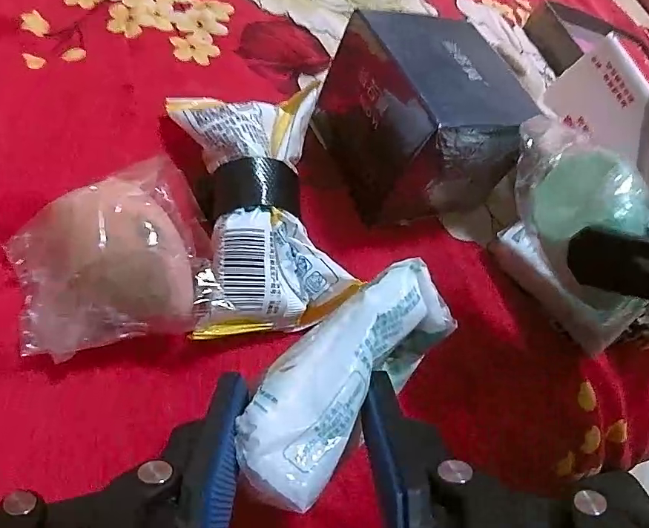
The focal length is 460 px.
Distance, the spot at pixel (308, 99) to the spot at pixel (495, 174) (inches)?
3.8
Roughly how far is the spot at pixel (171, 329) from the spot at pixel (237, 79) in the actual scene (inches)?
5.2
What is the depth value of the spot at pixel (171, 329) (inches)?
5.3
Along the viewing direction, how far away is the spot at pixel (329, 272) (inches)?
6.4
